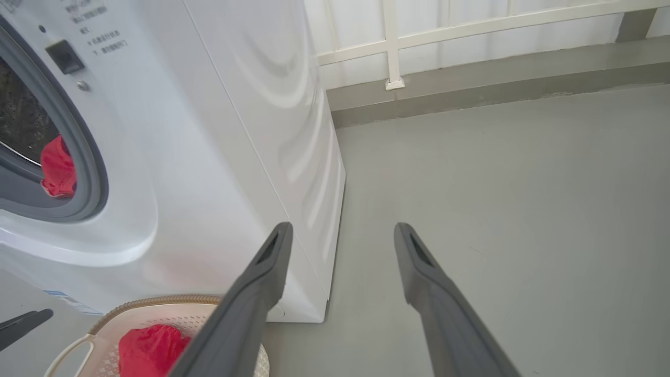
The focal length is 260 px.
Which sits closer to the camera, the point at 336,42 or the point at 325,332, in this frame? Answer in a sentence.
Out of the point at 336,42 and the point at 325,332, closest to the camera is the point at 325,332.
What distance separates the point at 110,297 from the camera (inches)? Answer in a sentence.
From the lens, the point at 110,297 is about 17.7 inches away.
What is the distance between the camera and the point at 234,112 (inches)? Answer in a sentence.
The camera sees the point at 234,112 at a depth of 9.1 inches.
